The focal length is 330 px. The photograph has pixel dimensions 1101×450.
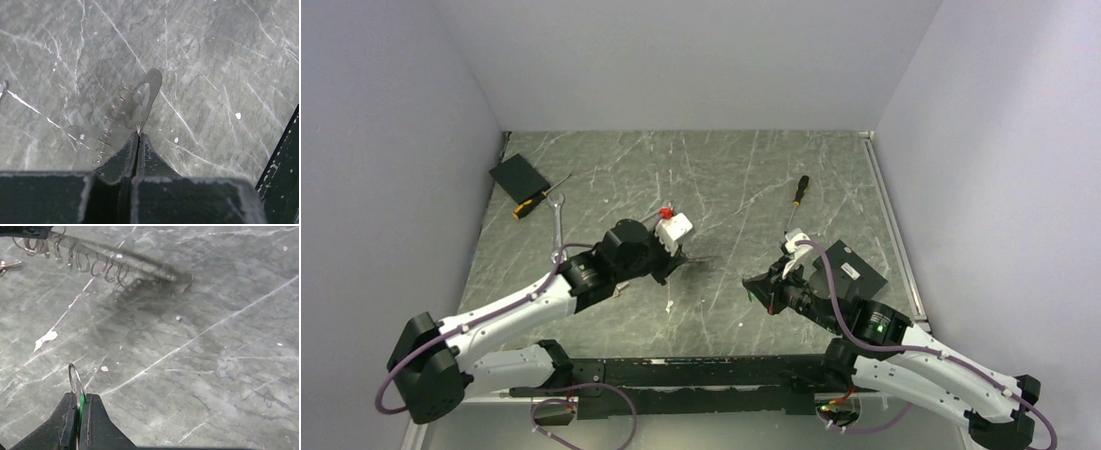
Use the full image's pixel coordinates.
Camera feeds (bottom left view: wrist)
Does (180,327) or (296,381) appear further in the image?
(180,327)

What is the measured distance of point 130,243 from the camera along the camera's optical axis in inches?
16.13

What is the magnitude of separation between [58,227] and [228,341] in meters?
0.269

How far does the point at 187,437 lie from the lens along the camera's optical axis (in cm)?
31.3

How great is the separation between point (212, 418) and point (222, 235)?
0.205 metres

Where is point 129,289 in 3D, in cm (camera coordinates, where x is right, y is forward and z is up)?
(-2.4, 38.5, 5.6)

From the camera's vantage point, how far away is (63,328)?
14.88 inches

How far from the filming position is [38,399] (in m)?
0.348

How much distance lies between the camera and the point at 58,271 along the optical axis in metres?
0.411

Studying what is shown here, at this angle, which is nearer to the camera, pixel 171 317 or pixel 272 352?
pixel 272 352

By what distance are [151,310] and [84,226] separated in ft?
0.514

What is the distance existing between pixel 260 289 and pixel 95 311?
0.573 feet

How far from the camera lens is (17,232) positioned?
0.223 metres

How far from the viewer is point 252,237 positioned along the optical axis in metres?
0.387

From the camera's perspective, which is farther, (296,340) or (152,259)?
(152,259)

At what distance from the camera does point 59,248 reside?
0.418 meters

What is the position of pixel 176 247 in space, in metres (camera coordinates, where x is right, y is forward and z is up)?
(0.030, 0.398, 0.104)
